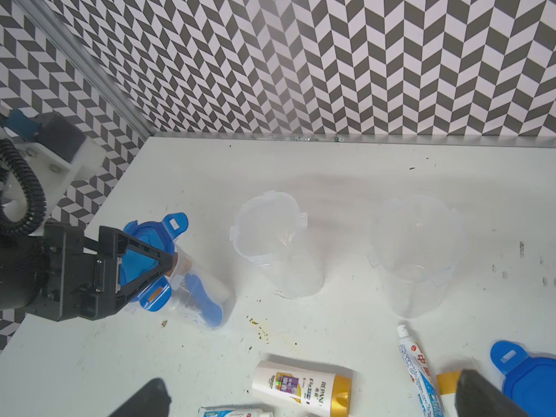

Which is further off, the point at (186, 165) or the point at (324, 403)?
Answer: The point at (186, 165)
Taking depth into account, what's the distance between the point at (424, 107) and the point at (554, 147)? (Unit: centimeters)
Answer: 19.0 centimetres
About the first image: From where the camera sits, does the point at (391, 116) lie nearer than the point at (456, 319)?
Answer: No
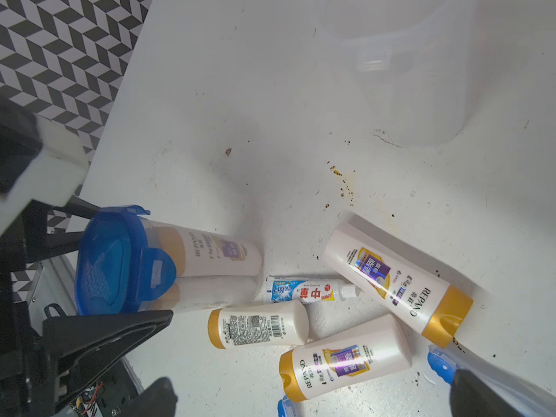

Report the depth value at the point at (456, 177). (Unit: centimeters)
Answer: 22.4 centimetres
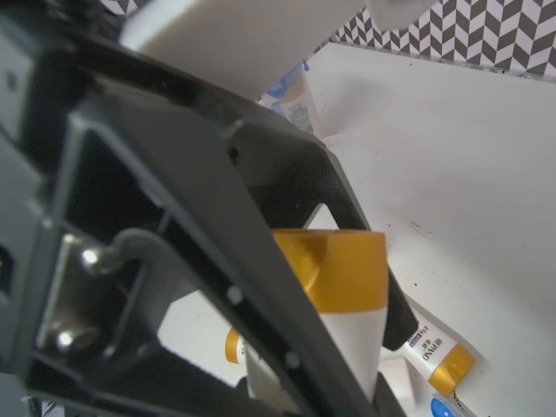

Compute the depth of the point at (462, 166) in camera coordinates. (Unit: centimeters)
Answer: 36.4 centimetres
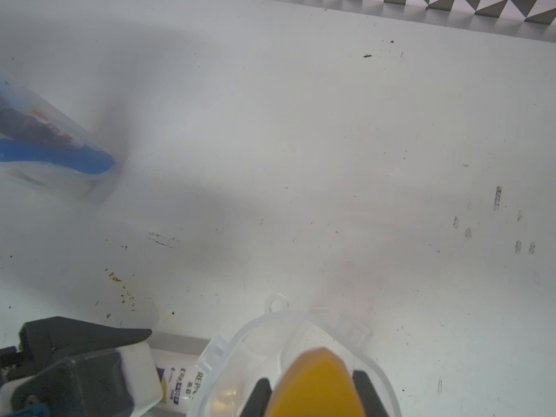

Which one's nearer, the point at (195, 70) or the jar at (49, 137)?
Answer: The jar at (49, 137)
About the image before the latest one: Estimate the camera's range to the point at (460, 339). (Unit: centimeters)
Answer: 25.0 centimetres
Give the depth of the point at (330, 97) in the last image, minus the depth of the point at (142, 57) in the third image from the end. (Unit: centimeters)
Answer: -23.6 centimetres
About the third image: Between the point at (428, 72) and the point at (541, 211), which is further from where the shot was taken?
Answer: The point at (428, 72)
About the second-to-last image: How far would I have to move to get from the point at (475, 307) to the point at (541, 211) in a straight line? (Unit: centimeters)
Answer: 13.1 centimetres
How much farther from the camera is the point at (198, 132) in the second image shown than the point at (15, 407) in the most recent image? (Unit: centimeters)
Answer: 27.5 centimetres
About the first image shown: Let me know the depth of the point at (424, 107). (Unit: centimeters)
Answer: 43.9 centimetres
